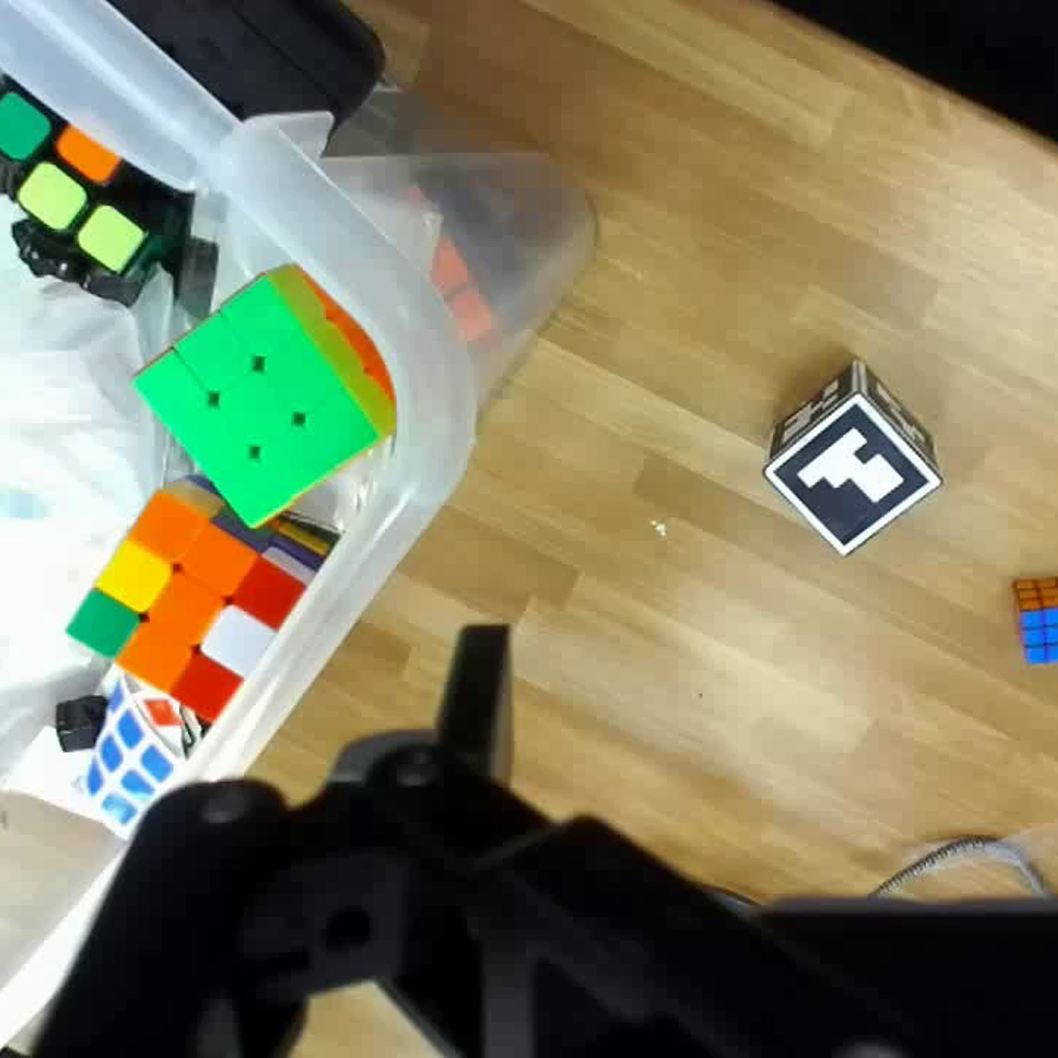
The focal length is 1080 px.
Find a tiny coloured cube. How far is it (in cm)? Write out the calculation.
Position in the image: (265, 387)
Edges: (214, 316), (336, 469)
Apparent span = sqrt((336 - 214)**2 + (469 - 316)**2) = 196 px
Real span ~ 5.4 cm
Depth = focal length * real span / apparent span = 1080 * 5.4 / 196 = 29.8 cm
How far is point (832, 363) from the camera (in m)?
0.510
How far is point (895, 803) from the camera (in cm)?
59.9
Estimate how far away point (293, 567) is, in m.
0.349
